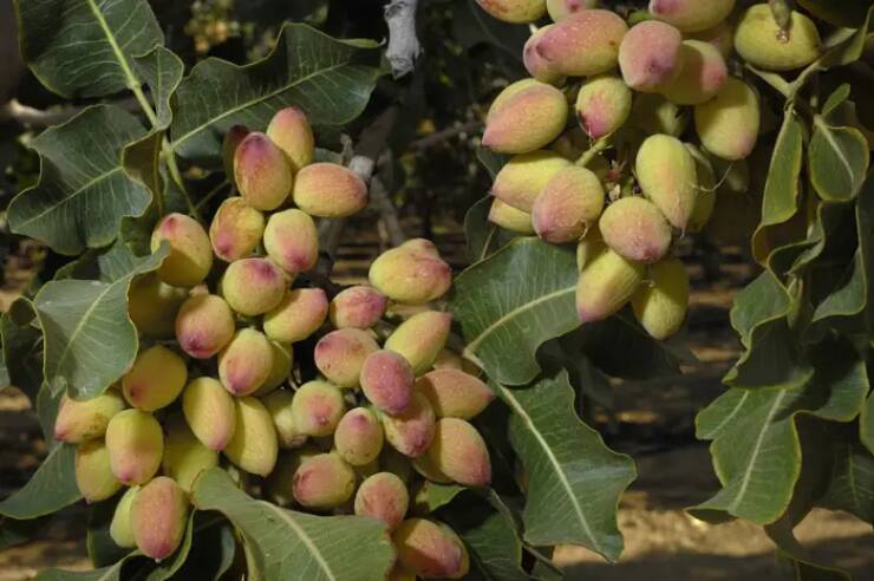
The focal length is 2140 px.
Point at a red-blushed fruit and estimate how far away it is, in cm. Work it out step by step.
Position in the image: (158, 517)
Endpoints: (155, 559), (163, 476)
Apparent span = √((163 − 155)² + (559 − 476)²) = 83 px
Physical span ≈ 2.2 cm
Distance from the camera = focal length × physical span ÷ apparent span = 2140 × 2.2 ÷ 83 = 56.7 cm
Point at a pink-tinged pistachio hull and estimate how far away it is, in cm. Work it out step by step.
Position in the image: (584, 43)
Endpoints: (541, 57), (627, 27)
Apparent span = √((627 − 541)² + (57 − 27)²) = 91 px
Physical span ≈ 2.4 cm
Distance from the camera = focal length × physical span ÷ apparent span = 2140 × 2.4 ÷ 91 = 56.4 cm
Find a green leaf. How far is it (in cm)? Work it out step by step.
Position in the image: (273, 87)
Endpoints: (174, 121), (377, 57)
Apparent span = √((377 − 174)² + (121 − 57)²) = 213 px
Physical span ≈ 6.3 cm
Distance from the camera = focal length × physical span ÷ apparent span = 2140 × 6.3 ÷ 213 = 63.3 cm
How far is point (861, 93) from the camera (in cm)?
57.8
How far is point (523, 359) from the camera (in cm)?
61.1
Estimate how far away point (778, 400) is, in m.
0.568
